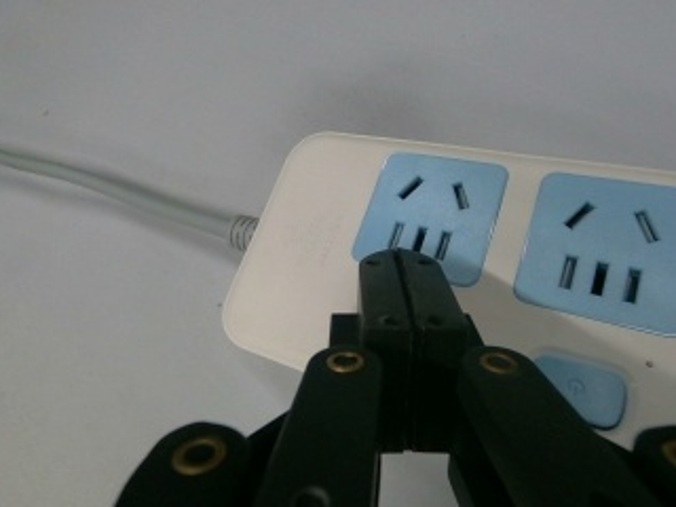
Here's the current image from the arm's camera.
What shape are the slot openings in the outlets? Narrow rectangles
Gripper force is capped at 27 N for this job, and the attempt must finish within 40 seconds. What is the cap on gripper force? 27 N
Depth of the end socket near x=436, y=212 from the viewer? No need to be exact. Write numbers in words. One hundred seventeen millimetres
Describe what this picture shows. A black gripper with its jaws together is held over a power strip with a cord, lying on a plain pale surface.
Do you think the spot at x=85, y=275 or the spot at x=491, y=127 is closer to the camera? The spot at x=491, y=127
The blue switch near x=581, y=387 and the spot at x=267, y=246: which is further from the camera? The spot at x=267, y=246
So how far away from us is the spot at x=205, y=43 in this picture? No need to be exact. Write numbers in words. Two hundred twenty-eight millimetres
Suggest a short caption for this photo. Gripper above a power strip
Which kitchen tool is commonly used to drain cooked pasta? A colander
